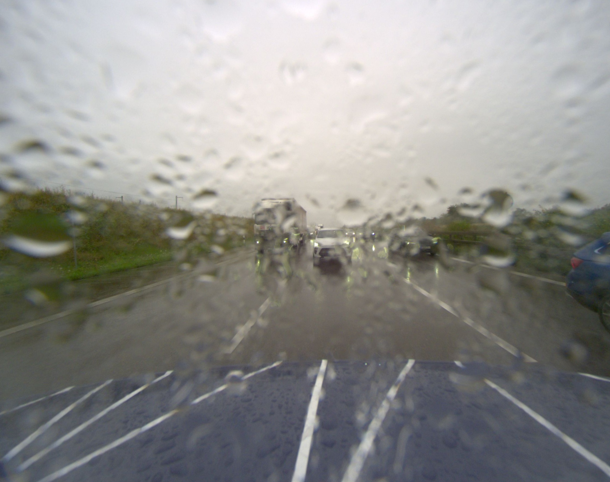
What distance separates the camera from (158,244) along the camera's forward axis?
65.6 ft

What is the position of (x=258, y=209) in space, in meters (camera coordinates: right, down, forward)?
(-3.14, -2.20, 18.09)

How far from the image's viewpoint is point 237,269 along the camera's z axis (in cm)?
1156

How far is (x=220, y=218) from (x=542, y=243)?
37662 mm

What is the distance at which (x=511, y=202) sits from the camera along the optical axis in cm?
1119

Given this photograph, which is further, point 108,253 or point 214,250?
point 214,250

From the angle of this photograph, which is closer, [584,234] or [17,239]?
[584,234]

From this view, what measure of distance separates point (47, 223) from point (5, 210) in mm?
1518

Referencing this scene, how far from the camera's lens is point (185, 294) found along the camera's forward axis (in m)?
7.47

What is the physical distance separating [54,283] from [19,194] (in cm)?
1070

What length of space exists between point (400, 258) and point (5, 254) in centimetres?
1725

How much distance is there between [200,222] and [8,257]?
68.3 feet

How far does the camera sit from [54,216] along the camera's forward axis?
1547cm

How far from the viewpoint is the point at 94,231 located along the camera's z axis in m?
16.5

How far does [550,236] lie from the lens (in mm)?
7720

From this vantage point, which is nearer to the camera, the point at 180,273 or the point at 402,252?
the point at 180,273

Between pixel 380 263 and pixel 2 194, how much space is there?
19865 mm

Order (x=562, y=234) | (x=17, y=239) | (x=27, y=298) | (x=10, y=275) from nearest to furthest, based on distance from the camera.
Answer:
(x=562, y=234), (x=27, y=298), (x=10, y=275), (x=17, y=239)

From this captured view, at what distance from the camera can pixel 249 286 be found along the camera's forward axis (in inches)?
312

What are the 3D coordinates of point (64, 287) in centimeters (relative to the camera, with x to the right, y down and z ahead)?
(-799, 154, 940)

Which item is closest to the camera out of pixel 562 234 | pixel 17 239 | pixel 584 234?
pixel 584 234

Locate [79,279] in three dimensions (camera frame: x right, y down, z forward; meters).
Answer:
(-8.10, 1.36, 10.08)

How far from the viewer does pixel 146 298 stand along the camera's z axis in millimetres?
7079
